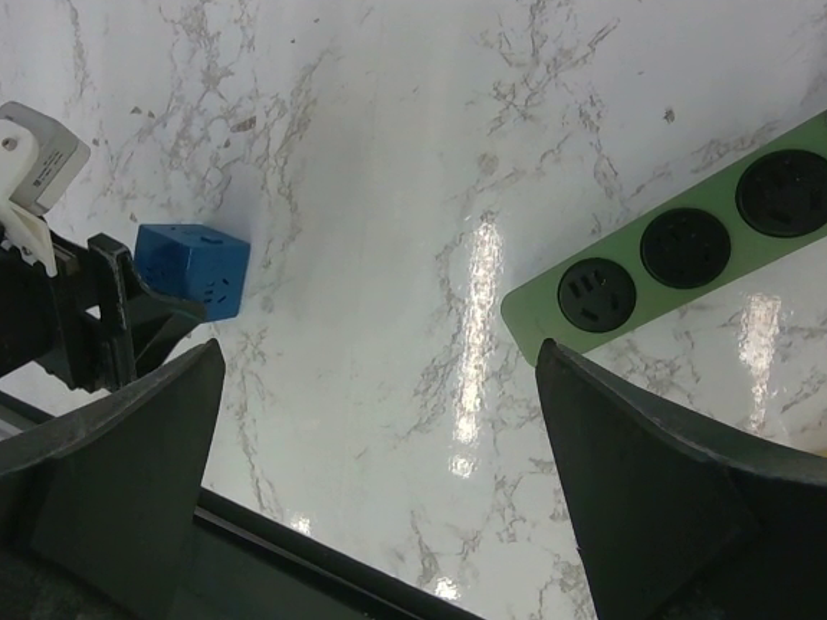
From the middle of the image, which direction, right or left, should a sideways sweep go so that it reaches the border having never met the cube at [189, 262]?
Right
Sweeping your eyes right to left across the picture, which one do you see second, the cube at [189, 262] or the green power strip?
The cube
